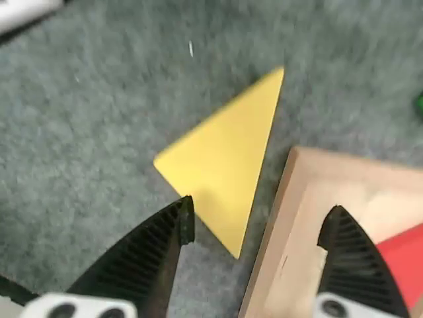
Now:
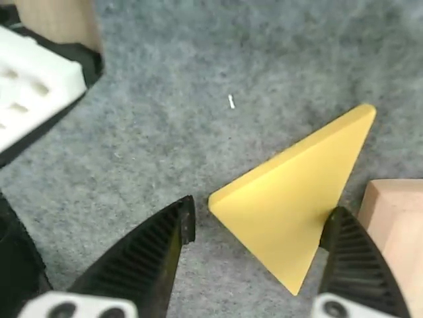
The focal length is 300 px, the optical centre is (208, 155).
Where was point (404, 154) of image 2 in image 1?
[320, 128]
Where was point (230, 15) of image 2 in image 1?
out of view
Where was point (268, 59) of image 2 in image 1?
[227, 19]
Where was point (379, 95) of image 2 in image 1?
[306, 71]
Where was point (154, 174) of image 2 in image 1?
[108, 108]
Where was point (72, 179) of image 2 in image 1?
[24, 96]
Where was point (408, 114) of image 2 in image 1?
[325, 93]
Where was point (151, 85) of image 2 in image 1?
[125, 17]
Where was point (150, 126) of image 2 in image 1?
[115, 57]
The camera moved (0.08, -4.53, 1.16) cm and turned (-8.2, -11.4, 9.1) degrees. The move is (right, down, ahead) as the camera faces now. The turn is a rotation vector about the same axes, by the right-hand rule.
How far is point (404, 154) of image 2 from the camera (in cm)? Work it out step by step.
Match in image 1: (320, 128)
Lens distortion: small
With the camera's turn undone = (320, 128) rotated by (8.2, 11.4, -9.1) degrees = (389, 54)
Shift in y = 54 − 154 = -100 px
Pixels from centre = 54 − 155 = -101 px
Depth = (focal length × move down − pixels from centre × move ahead) ÷ shift = (300 × (-4.53) − (-101) × 1.16) ÷ (-100) = (-1359 − (-117.16)) ÷ (-100) = -1241.84 ÷ (-100) = 12.4 cm
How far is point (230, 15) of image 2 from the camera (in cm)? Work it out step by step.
Match in image 1: out of view, so can't triangulate
Depth by eye ≈ 9.8 cm
